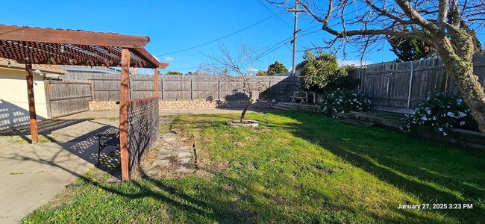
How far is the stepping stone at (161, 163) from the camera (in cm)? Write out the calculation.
Endpoints: (152, 163), (169, 162)
Actual size: about 29.0 cm
Size in pixels = sqrt((169 - 152)^2 + (163 - 162)^2) = 17 px
Focal length: about 230 px
Distance from the camera = focal length * actual size / size in pixels = 230 * 29.0 / 17 = 392.4 cm
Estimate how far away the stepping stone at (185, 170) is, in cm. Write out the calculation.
Endpoints: (175, 170), (192, 170)
Actual size: about 27.0 cm
Size in pixels = 192 - 175 = 17 px
Distance from the camera = focal length * actual size / size in pixels = 230 * 27.0 / 17 = 365.3 cm
